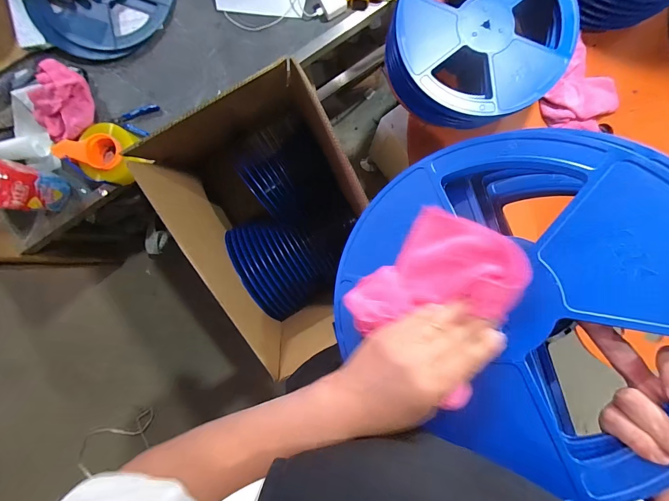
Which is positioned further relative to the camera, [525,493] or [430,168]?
[430,168]

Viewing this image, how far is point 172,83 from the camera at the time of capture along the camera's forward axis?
72.9 centimetres

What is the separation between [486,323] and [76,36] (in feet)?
3.294

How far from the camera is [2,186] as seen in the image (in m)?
0.595

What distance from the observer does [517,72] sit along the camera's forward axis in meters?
0.567

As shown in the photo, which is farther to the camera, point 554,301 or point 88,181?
point 88,181

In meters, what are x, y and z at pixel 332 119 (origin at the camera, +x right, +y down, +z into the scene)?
(-0.009, -0.485, 1.150)

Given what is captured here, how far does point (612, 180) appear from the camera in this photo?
0.849 feet

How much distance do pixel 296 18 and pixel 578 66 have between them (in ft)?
2.121

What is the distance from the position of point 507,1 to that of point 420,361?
66.8 centimetres

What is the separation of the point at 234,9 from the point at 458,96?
56.6 centimetres

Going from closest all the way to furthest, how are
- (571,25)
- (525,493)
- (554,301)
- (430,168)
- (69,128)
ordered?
(525,493), (554,301), (430,168), (571,25), (69,128)

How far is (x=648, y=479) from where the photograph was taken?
227 millimetres

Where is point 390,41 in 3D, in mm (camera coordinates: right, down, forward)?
(109, -404, 602)

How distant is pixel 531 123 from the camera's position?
0.710m

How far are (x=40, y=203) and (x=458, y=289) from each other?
85.2 cm

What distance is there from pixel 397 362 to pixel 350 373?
48 millimetres

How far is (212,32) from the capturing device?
723 mm

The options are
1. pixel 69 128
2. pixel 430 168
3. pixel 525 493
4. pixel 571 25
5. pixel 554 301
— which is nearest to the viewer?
pixel 525 493

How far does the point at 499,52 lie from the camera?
1.851 ft

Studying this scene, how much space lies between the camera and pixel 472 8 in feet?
1.854

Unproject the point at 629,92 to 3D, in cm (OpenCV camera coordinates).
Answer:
(66.6, -35.7, 70.7)

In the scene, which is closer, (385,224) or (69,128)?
(385,224)
